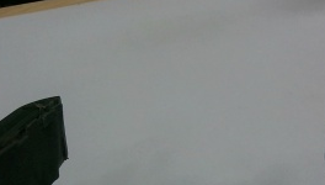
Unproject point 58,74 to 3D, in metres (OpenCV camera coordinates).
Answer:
(-0.102, -0.017, 0.265)

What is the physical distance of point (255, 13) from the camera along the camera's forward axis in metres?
0.36

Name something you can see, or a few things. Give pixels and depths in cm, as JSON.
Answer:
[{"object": "sheet", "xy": [175, 74], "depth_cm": 25.9}]

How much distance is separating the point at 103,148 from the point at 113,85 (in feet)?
0.24

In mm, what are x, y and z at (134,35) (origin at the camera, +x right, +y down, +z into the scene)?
(-33, -68, 322)

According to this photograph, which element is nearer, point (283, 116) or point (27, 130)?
point (27, 130)

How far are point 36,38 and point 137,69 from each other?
5.57 inches

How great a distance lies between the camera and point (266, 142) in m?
0.19

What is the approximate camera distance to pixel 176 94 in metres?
0.24

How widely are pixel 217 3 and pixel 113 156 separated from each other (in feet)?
0.95

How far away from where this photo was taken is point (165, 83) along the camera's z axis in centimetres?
24.9

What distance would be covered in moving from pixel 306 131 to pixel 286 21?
190mm

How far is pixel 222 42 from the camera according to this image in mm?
304

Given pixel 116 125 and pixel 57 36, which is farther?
pixel 57 36

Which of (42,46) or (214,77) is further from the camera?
(42,46)

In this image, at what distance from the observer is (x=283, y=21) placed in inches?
13.34

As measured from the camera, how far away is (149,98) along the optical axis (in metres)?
0.23

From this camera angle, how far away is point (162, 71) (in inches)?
10.34
